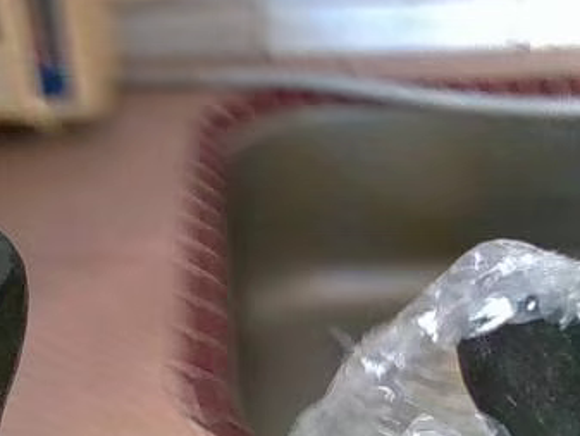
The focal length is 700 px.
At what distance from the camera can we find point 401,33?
1.708 ft

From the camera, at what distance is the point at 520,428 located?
0.091 metres

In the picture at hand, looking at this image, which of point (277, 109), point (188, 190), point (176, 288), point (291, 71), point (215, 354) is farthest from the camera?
point (291, 71)

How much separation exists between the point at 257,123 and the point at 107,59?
97 millimetres

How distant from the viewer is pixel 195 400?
214mm

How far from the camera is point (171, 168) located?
0.357m

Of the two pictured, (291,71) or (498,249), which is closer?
(498,249)

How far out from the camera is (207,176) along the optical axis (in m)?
0.355

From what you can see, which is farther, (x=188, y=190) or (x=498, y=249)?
(x=188, y=190)

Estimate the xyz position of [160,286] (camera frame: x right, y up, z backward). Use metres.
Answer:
(-0.050, -0.027, -0.266)

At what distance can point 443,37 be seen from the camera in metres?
0.526

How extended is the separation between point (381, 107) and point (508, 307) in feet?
1.196

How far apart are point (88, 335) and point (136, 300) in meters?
0.025

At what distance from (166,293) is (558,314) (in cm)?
19.5

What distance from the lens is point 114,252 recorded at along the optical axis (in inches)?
11.24

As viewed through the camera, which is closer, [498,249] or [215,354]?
[498,249]

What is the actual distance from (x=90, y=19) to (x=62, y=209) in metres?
0.104

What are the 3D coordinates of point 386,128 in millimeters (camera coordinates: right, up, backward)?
(60, 56, -453)

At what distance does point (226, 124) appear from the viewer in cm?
41.6

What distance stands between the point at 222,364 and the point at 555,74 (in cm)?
35.1

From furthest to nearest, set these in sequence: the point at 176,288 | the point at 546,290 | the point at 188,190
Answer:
the point at 188,190 > the point at 176,288 > the point at 546,290

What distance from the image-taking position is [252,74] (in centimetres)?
45.6

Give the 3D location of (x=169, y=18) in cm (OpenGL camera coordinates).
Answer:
(-8.6, 14.2, -49.2)
